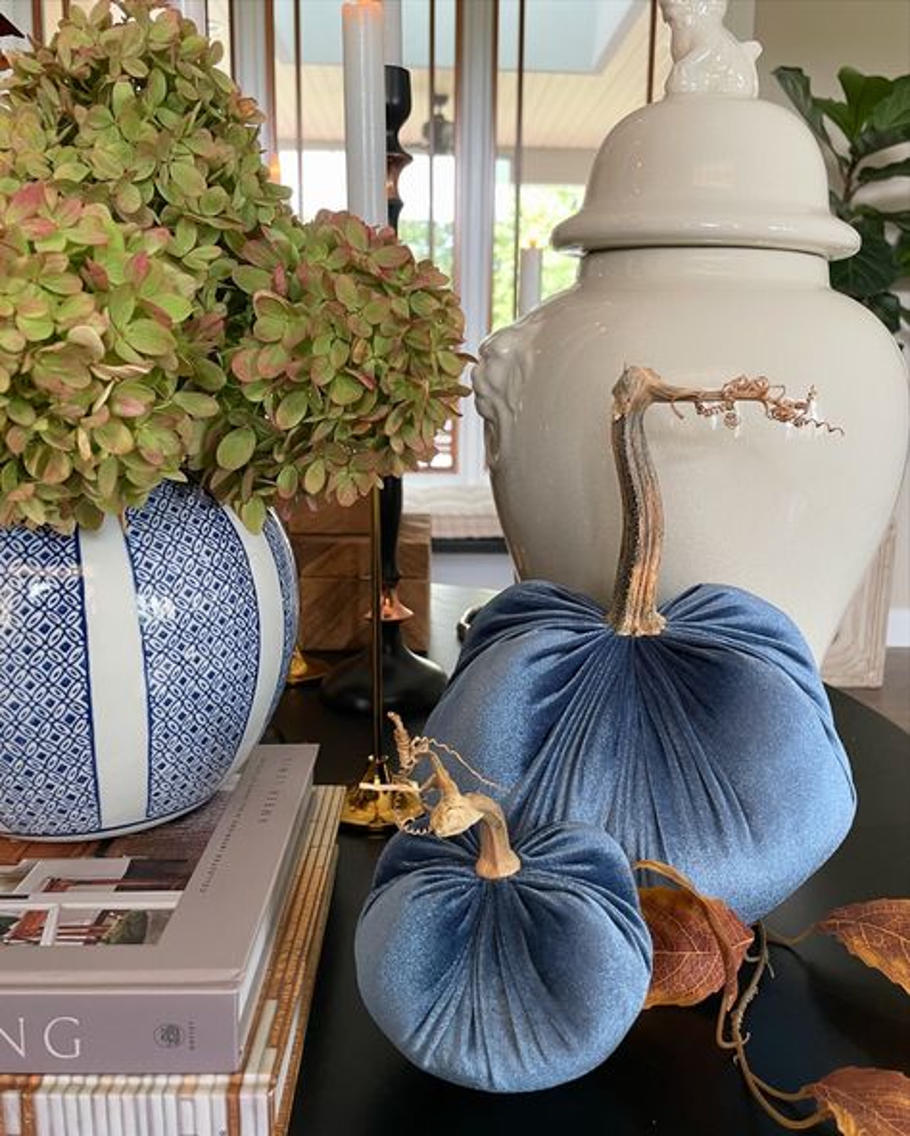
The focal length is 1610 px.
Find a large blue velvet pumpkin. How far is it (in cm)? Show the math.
Location: (661, 701)
Edges: (615, 386), (749, 916)
Apparent size = √((749 - 615)² + (916 - 386)²) = 547 px
Actual size ≈ 20.6 cm
Depth = focal length · actual size / apparent size = 1610 · 20.6 / 547 = 60.6 cm
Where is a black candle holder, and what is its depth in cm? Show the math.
Location: (396, 659)
Edges: (384, 710), (396, 71)
Apparent size = √((396 - 384)² + (710 - 71)²) = 639 px
Actual size ≈ 37.1 cm
Depth = focal length · actual size / apparent size = 1610 · 37.1 / 639 = 93.5 cm
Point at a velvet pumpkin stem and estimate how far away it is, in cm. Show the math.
Location: (647, 484)
Edges: (607, 618), (734, 378)
Apparent size = √((734 - 607)² + (618 - 378)²) = 272 px
Actual size ≈ 10.9 cm
Depth = focal length · actual size / apparent size = 1610 · 10.9 / 272 = 64.5 cm
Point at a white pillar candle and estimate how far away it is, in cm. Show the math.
Location: (528, 279)
Edges: (526, 313), (532, 244)
Apparent size = √((532 - 526)² + (313 - 244)²) = 69 px
Actual size ≈ 5.8 cm
Depth = focal length · actual size / apparent size = 1610 · 5.8 / 69 = 135.3 cm
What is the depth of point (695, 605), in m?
0.654
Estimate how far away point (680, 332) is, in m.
0.710
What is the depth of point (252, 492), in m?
0.648
